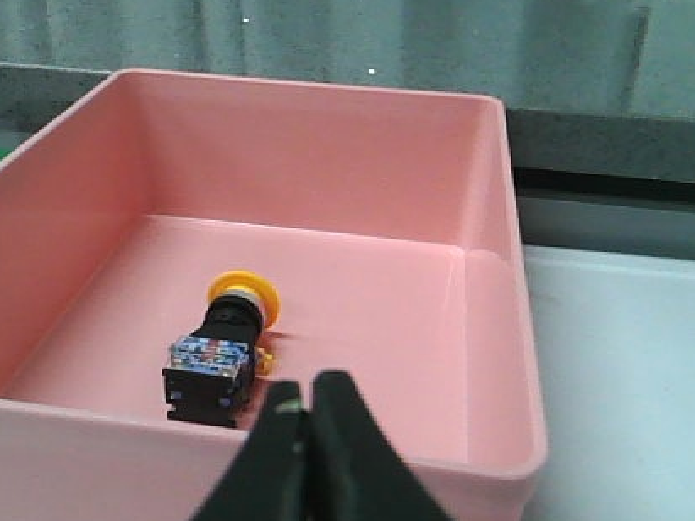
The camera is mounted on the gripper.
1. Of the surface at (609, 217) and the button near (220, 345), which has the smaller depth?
button near (220, 345)
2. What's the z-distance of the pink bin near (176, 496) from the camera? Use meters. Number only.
0.248
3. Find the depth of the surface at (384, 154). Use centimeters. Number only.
51.8
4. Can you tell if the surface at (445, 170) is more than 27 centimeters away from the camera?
yes
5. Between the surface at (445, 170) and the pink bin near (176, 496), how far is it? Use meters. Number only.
0.318
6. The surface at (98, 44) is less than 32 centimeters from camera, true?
no
